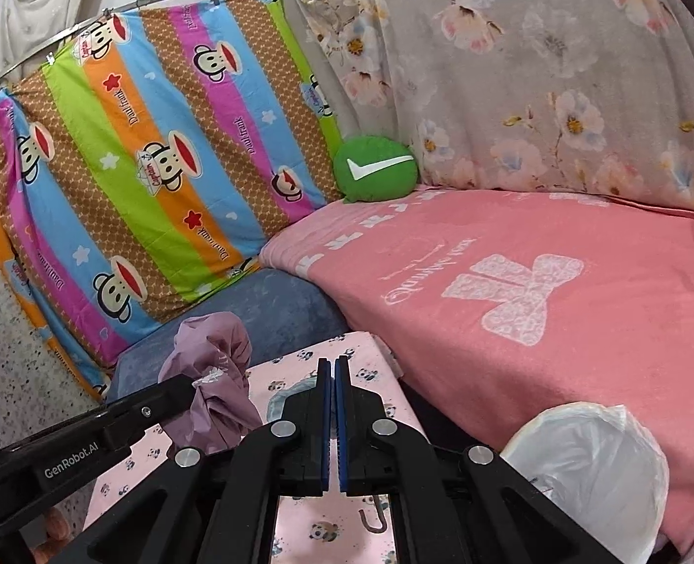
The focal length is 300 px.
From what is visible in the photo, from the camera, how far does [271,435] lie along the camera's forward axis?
0.074 metres

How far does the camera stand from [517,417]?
1.251ft

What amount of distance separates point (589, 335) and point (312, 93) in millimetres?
1246

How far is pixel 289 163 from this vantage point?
1119mm

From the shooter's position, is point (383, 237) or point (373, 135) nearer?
point (383, 237)

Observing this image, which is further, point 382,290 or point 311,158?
point 311,158

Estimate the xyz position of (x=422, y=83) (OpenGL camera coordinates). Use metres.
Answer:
(0.271, 0.698, -0.890)

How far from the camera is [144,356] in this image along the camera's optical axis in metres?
0.798

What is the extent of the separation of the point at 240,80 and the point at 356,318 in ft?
3.121

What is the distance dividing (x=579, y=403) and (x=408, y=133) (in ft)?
3.751

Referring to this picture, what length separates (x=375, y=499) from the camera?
29.8cm

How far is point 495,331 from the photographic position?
42.3 cm

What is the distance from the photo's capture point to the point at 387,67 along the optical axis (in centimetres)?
93.6

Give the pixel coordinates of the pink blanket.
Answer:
(553, 309)

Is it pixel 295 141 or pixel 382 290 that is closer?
pixel 382 290

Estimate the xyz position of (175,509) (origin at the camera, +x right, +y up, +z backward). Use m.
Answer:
(-0.037, -0.049, -0.044)

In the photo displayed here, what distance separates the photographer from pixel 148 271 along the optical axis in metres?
0.879

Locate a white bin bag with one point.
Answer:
[593,467]

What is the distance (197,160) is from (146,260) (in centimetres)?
37.8
